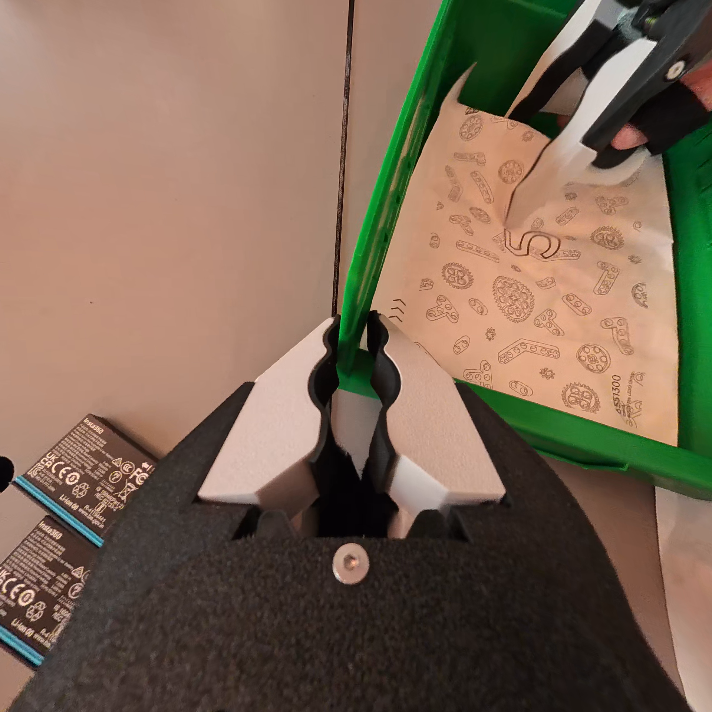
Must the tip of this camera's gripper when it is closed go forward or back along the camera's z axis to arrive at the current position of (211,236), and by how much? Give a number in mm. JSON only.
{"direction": "forward", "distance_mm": 50}

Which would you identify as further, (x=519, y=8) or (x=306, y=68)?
(x=306, y=68)

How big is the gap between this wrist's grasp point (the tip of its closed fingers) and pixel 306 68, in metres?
0.275

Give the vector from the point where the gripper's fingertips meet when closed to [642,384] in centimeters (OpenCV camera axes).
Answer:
(16.7, 3.1, 2.2)

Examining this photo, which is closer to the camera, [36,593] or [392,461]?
[392,461]

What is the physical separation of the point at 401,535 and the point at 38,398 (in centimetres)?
20.5

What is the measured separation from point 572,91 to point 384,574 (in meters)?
0.318

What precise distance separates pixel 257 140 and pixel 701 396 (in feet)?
1.110

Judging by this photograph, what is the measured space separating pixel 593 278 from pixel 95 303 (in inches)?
12.36

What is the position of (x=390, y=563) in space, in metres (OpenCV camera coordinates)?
(0.006, 0.035, 0.050)

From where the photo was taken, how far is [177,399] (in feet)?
0.548

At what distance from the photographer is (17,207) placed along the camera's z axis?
0.633 ft

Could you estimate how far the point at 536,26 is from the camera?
21.4 centimetres

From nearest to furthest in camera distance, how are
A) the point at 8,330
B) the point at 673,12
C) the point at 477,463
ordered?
the point at 477,463
the point at 673,12
the point at 8,330

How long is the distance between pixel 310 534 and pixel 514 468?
12.2 cm

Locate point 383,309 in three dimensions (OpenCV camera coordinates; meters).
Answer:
(0.015, -0.026, 0.168)

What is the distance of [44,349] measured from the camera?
0.548 feet

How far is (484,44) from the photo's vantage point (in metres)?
0.229

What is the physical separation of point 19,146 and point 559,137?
35.6 cm

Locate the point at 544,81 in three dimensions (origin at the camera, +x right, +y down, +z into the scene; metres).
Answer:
(0.132, -0.192, 0.209)

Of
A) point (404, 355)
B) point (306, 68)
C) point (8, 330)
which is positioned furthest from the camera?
point (306, 68)

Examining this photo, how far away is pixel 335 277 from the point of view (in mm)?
205

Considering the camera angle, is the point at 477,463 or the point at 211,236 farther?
the point at 211,236

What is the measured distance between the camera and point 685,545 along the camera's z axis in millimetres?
167

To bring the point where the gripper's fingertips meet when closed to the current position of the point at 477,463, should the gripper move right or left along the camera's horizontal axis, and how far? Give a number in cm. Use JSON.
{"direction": "right", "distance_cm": 2.9}

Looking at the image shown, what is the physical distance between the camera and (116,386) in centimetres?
16.6

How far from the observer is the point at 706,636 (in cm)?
15.9
